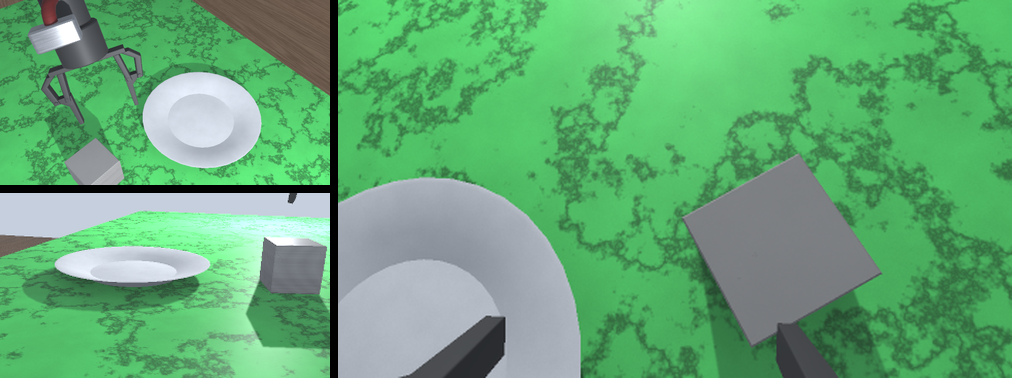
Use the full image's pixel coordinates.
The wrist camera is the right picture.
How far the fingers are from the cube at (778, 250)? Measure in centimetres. Around 7.5 cm, I'd say.
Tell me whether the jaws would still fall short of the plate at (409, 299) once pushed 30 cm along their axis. No.
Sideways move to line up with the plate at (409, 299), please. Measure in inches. 5.4 in to the left, approximately.
